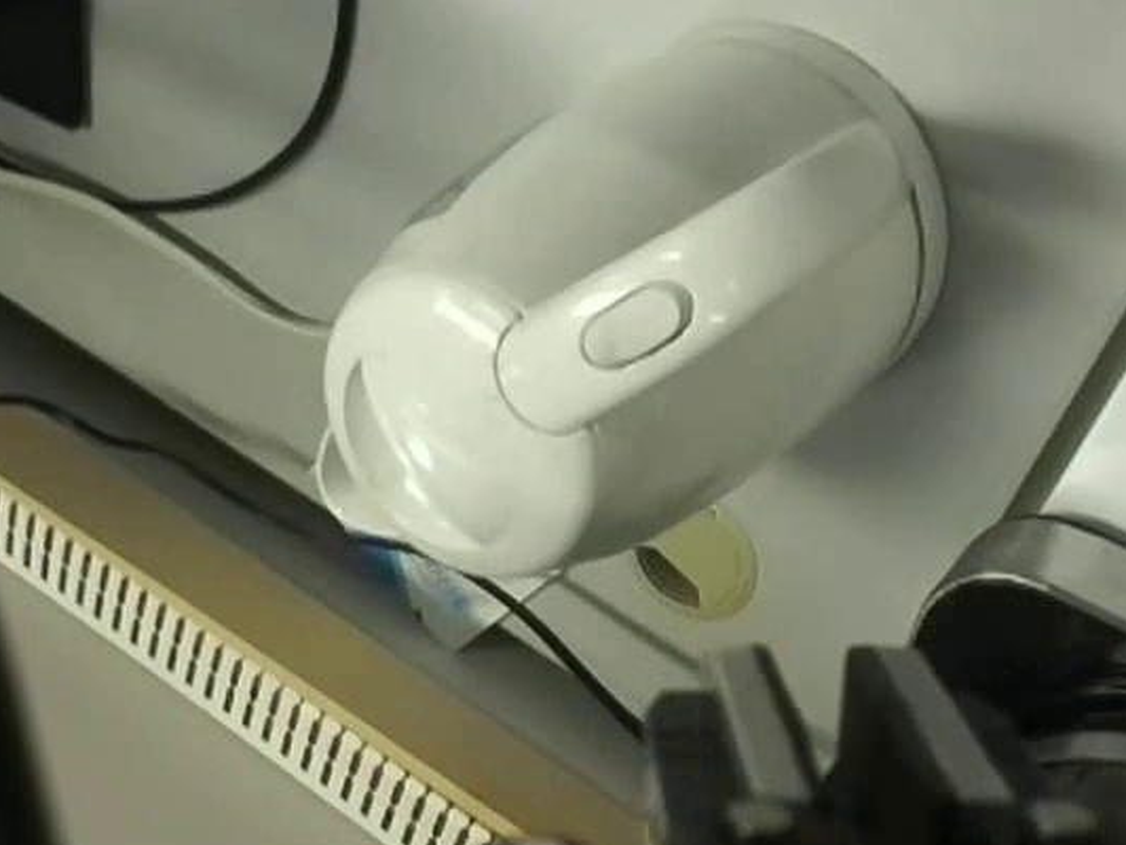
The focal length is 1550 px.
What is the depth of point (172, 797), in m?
0.762
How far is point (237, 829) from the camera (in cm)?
75.7
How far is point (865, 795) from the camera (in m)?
0.148
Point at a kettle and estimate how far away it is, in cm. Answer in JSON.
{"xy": [636, 305], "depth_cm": 43.0}
